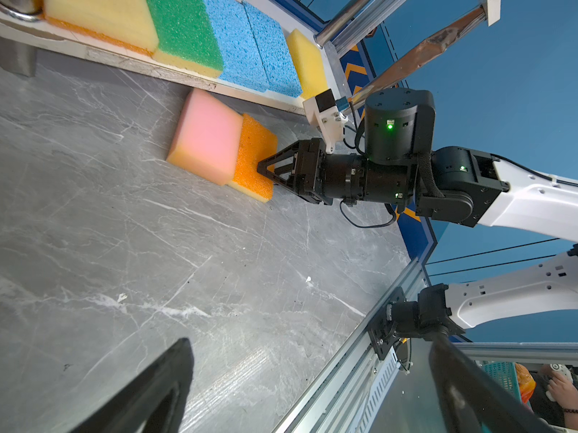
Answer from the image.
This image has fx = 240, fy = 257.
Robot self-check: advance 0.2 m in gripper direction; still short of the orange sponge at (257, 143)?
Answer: yes
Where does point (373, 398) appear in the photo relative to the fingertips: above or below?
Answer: below
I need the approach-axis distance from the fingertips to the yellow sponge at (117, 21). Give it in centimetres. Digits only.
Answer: 18.2
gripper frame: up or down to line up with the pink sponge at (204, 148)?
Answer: up
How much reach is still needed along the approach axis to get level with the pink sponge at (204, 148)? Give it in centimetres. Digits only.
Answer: 23.1
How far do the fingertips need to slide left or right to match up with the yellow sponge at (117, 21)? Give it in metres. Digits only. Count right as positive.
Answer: -0.155
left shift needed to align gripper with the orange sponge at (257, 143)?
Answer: yes
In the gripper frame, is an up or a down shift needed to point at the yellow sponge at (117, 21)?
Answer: up
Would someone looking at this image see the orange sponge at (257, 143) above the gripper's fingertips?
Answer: yes
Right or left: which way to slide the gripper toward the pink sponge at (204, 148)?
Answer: left
